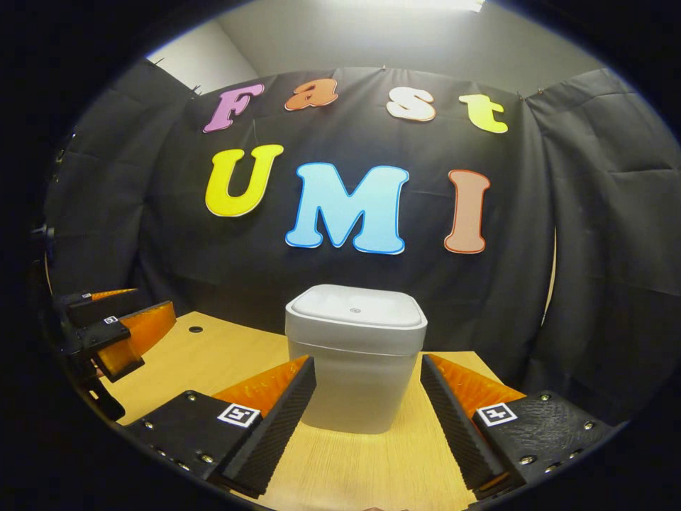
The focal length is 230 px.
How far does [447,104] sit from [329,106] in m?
0.443

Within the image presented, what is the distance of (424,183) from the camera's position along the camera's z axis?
604mm

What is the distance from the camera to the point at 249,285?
70.3cm

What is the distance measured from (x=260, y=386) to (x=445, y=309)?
0.681m

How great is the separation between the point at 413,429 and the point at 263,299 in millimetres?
603

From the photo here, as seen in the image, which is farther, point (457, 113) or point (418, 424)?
point (457, 113)

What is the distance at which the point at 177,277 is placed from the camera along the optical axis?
0.733 metres

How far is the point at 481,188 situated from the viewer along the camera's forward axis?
58.3cm

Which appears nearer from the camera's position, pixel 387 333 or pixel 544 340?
pixel 387 333

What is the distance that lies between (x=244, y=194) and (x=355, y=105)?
0.526 metres

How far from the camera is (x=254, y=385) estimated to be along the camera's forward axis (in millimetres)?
99

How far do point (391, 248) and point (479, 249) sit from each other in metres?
0.296

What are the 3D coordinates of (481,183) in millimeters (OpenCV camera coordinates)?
(439, -269, 580)

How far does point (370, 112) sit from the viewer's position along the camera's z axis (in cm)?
63.4

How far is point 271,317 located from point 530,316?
897 millimetres

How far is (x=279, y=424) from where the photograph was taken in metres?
0.070

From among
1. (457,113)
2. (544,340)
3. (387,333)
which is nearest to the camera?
(387,333)

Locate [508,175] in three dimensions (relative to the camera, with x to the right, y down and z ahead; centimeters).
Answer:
(57.2, -32.8, 57.3)

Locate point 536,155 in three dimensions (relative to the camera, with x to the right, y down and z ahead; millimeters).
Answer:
(717, -452, 521)

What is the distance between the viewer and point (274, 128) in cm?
68.5

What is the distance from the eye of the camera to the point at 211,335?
1.925 ft

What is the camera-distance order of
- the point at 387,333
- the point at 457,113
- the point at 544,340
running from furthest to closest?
the point at 457,113 → the point at 544,340 → the point at 387,333

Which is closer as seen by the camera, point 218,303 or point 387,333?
point 387,333
